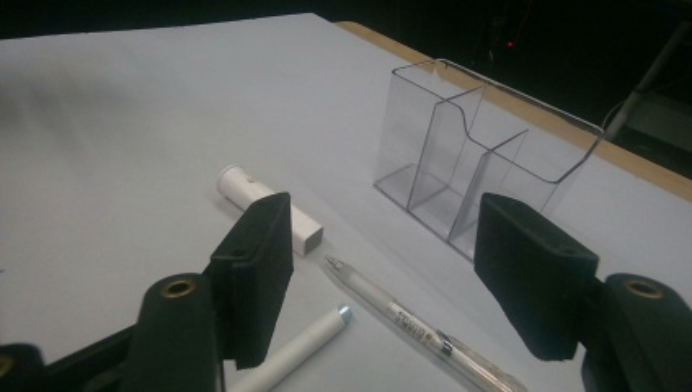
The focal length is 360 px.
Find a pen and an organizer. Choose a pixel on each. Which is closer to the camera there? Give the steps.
Pen: at (464, 360), depth ≈ 19.2 cm
Organizer: at (441, 120), depth ≈ 22.3 cm
Compare the depths: 19.2 < 22.3
Answer: pen
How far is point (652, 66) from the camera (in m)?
1.304
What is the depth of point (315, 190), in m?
0.295
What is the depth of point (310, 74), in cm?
47.5
